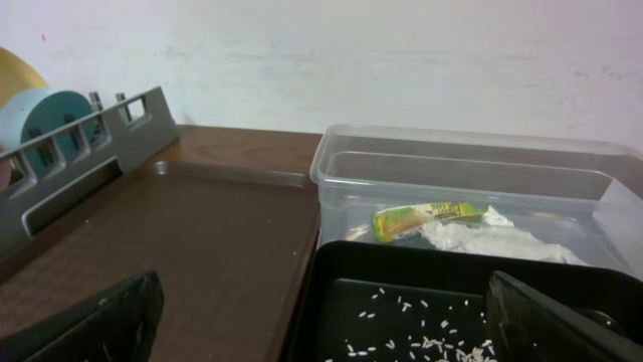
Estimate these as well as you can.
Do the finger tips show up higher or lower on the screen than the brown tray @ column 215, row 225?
lower
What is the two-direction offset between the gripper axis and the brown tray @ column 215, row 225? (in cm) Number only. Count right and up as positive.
[-12.5, -14.1]
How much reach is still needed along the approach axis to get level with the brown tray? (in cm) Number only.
25.9
